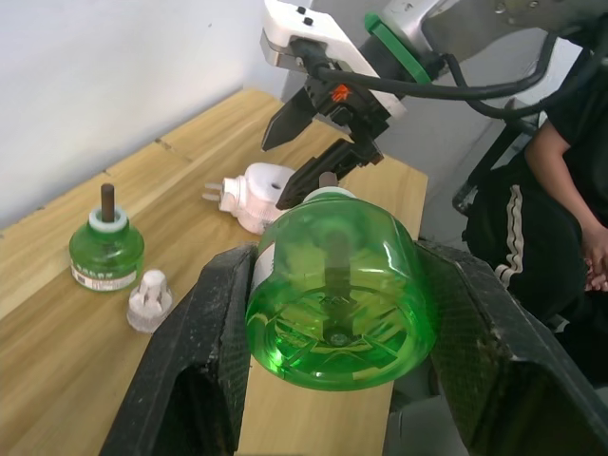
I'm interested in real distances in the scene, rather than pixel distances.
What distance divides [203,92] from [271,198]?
0.229 m

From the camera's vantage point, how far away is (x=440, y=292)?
80 mm

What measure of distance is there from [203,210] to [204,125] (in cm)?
15.5

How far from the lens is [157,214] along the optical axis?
321 millimetres

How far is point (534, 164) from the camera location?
0.938 meters

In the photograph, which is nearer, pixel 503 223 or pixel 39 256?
pixel 39 256

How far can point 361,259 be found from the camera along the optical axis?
0.076 meters

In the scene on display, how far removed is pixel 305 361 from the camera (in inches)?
3.43

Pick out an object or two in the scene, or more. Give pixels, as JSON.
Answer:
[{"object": "clear green plastic liquid bottle", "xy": [334, 310]}, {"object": "small clear plastic cap", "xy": [149, 300]}]

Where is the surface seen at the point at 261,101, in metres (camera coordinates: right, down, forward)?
(-0.059, -0.182, 0.548)

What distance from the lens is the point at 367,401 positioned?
0.844 feet

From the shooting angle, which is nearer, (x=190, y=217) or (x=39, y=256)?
(x=39, y=256)

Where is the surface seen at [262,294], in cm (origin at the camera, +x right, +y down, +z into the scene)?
(-0.8, 1.4, 8.0)

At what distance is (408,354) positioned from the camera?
0.084 metres

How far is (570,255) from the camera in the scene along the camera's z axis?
0.868 metres

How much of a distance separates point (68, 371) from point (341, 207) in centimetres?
20.9

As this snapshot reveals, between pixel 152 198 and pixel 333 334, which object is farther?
pixel 152 198

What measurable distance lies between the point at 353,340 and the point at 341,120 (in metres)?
0.199
